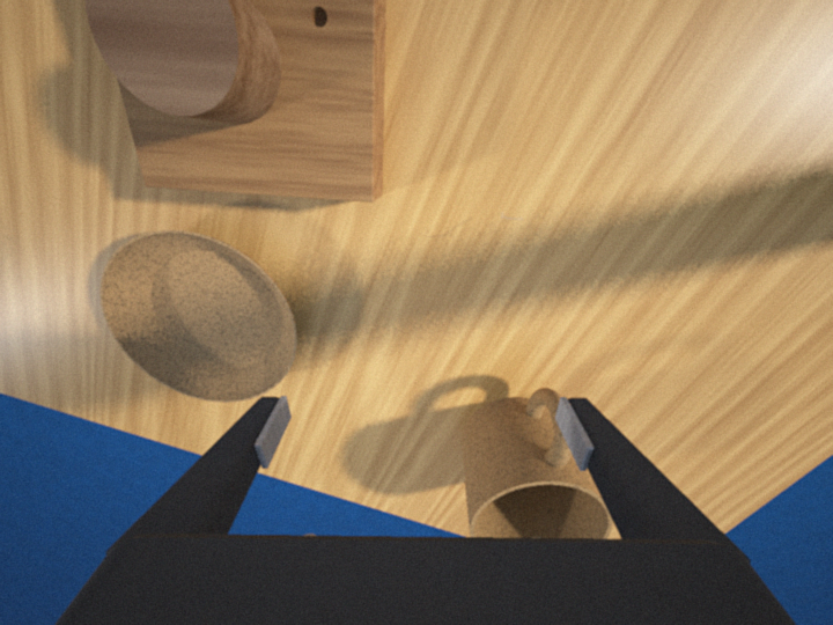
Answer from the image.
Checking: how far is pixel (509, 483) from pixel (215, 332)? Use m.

approx. 0.190 m

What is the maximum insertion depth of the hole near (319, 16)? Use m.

approx. 0.004 m

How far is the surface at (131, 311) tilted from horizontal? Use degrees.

approx. 49°

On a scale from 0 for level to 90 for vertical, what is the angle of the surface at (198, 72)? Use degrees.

approx. 0°

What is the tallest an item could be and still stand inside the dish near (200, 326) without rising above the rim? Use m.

approx. 0.017 m

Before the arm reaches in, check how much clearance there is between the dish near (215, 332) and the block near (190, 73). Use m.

approx. 0.021 m

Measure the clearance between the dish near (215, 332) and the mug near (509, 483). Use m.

approx. 0.121 m

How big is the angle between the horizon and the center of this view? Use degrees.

approx. 65°

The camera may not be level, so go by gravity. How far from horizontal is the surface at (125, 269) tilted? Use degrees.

approx. 53°

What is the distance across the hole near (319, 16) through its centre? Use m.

approx. 0.006 m

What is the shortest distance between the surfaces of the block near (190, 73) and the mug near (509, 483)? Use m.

approx. 0.136 m

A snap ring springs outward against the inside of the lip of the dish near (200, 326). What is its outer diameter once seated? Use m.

approx. 0.104 m

